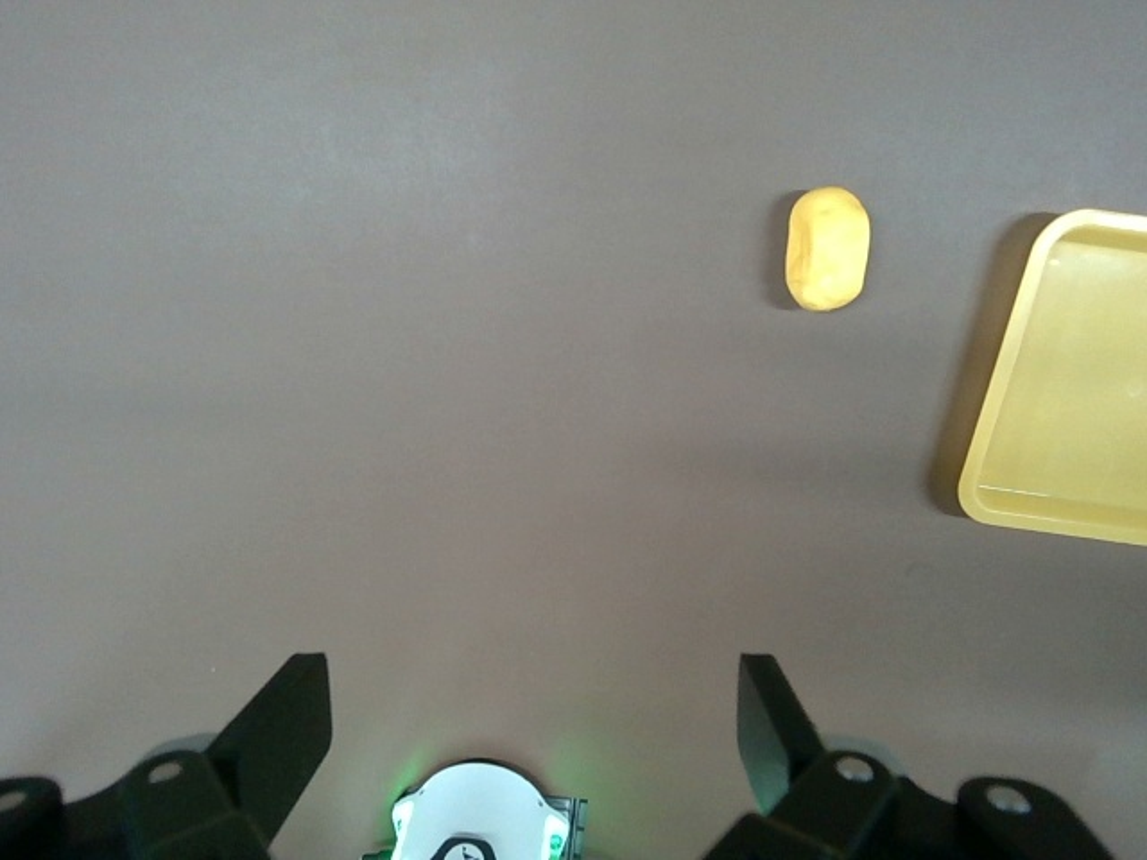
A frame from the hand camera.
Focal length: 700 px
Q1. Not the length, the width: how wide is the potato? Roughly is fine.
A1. 6cm

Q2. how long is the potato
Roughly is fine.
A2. 9cm

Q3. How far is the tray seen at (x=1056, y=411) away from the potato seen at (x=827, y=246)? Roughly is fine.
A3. 26cm

